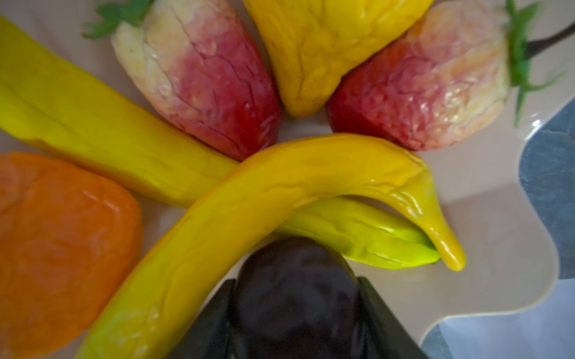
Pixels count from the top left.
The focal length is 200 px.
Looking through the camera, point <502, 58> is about 2.4 in away.
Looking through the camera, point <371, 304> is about 3.0 in away.
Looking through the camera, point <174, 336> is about 2.5 in away.
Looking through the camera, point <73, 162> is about 2.8 in away.
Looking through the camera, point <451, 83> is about 2.6 in away.
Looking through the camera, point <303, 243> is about 3.5 in away.
